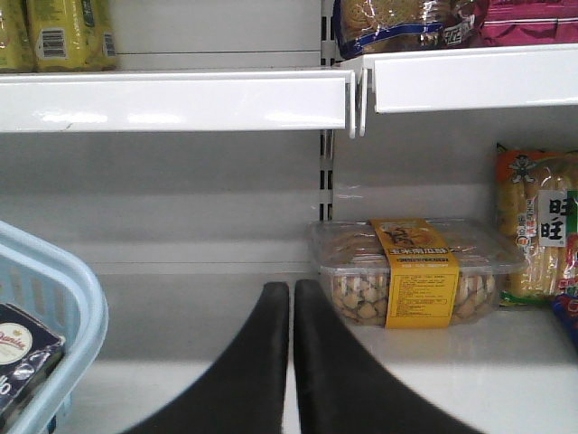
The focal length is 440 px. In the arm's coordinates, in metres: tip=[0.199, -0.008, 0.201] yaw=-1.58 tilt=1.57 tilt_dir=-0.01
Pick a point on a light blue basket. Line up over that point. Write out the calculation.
Light blue basket: at (45, 280)
Where the gripper would land: below the picture
Offset right in the picture ≈ -0.155 m
Offset up in the picture ≈ 0.153 m
Picture right, in the arm's axes = (cos(yaw), sin(yaw)) = (cos(-1.58), sin(-1.58)) = (-0.009, -1.000)
Picture up, in the arm's axes = (-sin(yaw), cos(yaw)) = (1.000, -0.009)
Move = offset right × picture right + offset up × picture up = -0.155 × (-0.009, -1.000) + 0.153 × (1.000, -0.009) = (0.154, 0.154) m
Goal = tip + move = (0.199, -0.008) + (0.154, 0.154) = (0.353, 0.146) m
Length of the move = √(0.154² + 0.154²) = 0.218 m
Lined up before the move (within 0.02 m)? 0.218 ≥ 0.02, so no
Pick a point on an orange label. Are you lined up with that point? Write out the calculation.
Orange label: at (424, 276)
Where the gripper would land: below the picture
Offset right in the picture ≈ 0.150 m
Offset up in the picture ≈ 0.318 m
Picture right, in the arm's axes = (cos(yaw), sin(yaw)) = (cos(-1.58), sin(-1.58)) = (-0.009, -1.000)
Picture up, in the arm's axes = (-sin(yaw), cos(yaw)) = (1.000, -0.009)
Move = offset right × picture right + offset up × picture up = 0.150 × (-0.009, -1.000) + 0.318 × (1.000, -0.009) = (0.317, -0.153) m
Goal = tip + move = (0.199, -0.008) + (0.317, -0.153) = (0.516, -0.161) m
Length of the move = √(0.317² + (-0.153)²) = 0.352 m
Lined up (within 0.02 m)? 0.352 ≥ 0.02, so no
